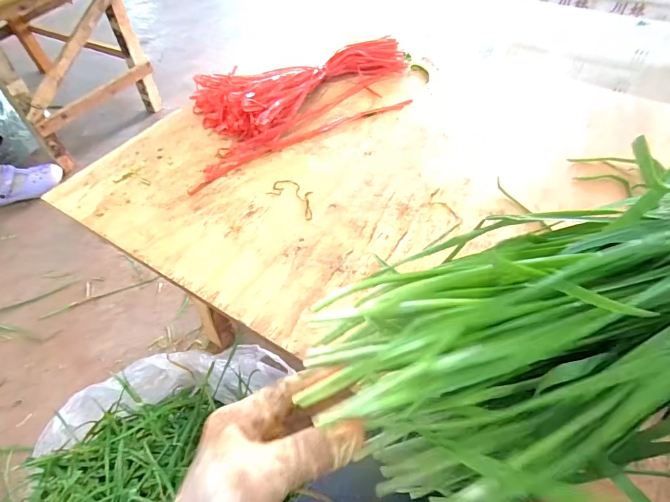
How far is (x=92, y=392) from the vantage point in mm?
682

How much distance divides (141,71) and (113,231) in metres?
1.181

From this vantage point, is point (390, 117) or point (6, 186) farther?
point (6, 186)

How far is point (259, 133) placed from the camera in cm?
52.3

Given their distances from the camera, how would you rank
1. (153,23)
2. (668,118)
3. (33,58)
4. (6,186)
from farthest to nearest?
(153,23) → (33,58) → (6,186) → (668,118)

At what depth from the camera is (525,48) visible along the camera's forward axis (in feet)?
3.411

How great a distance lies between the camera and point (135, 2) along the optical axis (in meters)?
2.233

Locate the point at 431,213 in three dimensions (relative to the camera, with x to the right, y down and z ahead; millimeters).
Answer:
(111, -43, 447)

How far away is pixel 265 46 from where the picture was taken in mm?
1838

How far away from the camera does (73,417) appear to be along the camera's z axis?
0.661 meters

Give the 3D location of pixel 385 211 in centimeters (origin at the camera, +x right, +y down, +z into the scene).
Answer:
(5.9, -4.5, 45.1)

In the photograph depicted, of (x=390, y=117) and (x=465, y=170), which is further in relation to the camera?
(x=390, y=117)

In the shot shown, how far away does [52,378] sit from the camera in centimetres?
84.3

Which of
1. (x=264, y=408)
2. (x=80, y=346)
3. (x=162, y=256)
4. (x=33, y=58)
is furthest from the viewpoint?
(x=33, y=58)

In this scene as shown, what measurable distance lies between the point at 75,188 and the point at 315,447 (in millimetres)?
458

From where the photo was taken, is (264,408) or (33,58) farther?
(33,58)

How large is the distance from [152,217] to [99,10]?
1.087 metres

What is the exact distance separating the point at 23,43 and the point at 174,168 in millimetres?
1647

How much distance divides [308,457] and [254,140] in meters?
0.433

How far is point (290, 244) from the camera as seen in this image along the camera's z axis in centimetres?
42.2

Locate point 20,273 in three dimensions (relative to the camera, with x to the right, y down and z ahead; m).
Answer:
(-0.818, 0.060, 1.013)

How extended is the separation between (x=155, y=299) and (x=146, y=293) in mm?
31

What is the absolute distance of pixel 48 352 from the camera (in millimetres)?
881
